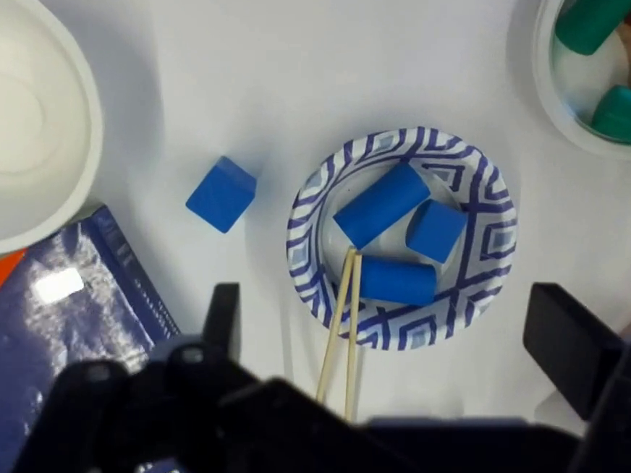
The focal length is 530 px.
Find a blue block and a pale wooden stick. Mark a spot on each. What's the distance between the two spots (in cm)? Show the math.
Blue block: at (224, 192), depth: about 30.3 cm
Pale wooden stick: at (350, 254), depth: about 32.9 cm
Difference across the image: about 8.3 cm
Depth difference = 32.9 - 30.3 = 2.6 cm
Straight-line distance = sqrt(difference across the image^2 + depth difference^2) = sqrt(8.3^2 + 2.6^2) = 8.7 cm
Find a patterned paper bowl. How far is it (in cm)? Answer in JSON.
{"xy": [398, 326], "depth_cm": 37.1}
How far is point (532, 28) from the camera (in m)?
0.343
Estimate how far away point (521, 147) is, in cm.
36.2
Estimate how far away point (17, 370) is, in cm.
34.1
